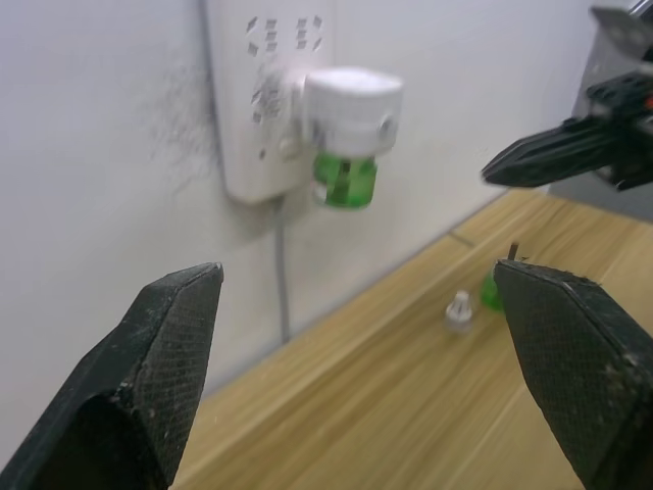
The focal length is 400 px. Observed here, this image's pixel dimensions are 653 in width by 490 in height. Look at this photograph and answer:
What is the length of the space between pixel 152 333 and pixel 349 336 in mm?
345

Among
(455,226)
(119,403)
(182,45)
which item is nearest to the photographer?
(119,403)

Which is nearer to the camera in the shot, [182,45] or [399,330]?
[182,45]

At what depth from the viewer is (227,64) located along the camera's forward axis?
20.9cm

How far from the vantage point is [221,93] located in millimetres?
221

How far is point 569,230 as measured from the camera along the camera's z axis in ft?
1.783

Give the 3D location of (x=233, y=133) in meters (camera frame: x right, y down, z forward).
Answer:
(-0.054, -0.063, 0.230)

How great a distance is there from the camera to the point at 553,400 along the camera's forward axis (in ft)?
0.254

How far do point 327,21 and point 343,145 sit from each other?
77 mm

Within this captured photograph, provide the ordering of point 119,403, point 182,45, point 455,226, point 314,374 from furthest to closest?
1. point 455,226
2. point 314,374
3. point 182,45
4. point 119,403

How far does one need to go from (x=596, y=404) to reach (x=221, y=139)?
220mm

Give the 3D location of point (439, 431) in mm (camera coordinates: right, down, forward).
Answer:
(87, 146, 311)

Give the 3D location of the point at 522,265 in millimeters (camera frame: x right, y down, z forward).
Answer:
(48, 6, 97)

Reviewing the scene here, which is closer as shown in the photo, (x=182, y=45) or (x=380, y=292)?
(x=182, y=45)

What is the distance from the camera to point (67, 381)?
6.0 centimetres

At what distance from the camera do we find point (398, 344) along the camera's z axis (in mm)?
386

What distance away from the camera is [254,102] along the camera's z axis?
22.7 centimetres

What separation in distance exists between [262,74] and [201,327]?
0.177m

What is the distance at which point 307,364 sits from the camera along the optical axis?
369 mm

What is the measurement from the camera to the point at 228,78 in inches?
8.40

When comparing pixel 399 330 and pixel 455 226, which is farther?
pixel 455 226

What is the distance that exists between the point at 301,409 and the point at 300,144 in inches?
8.39

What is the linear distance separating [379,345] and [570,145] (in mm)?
241
